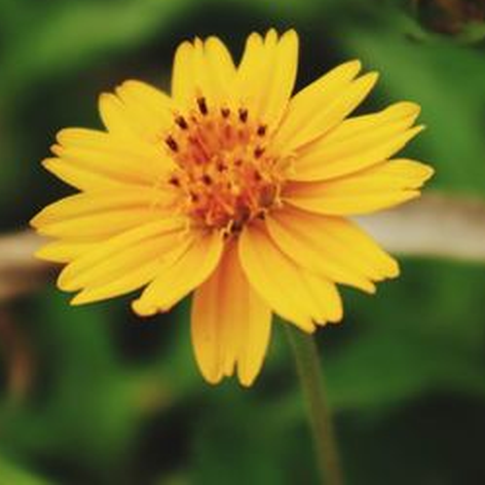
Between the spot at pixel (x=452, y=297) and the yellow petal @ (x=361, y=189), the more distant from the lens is the spot at pixel (x=452, y=297).
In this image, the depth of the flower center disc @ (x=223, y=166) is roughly 4.7 in.
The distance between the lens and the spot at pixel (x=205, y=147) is 4.8 in.
